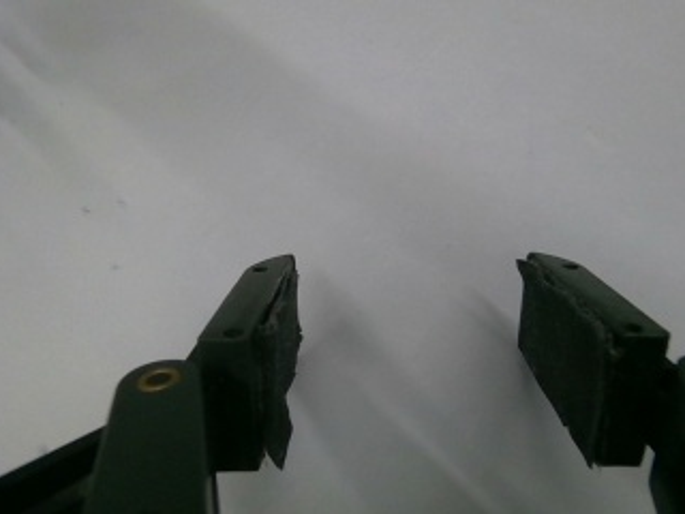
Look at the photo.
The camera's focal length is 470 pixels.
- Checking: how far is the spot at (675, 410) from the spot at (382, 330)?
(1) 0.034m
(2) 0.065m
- 2
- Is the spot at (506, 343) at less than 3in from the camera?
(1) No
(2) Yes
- 1
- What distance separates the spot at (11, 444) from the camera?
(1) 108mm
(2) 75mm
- 1
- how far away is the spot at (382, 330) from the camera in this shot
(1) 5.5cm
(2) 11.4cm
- 2
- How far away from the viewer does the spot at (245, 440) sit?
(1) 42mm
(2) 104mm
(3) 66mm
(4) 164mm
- 3
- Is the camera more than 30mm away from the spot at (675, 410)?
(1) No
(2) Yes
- 2
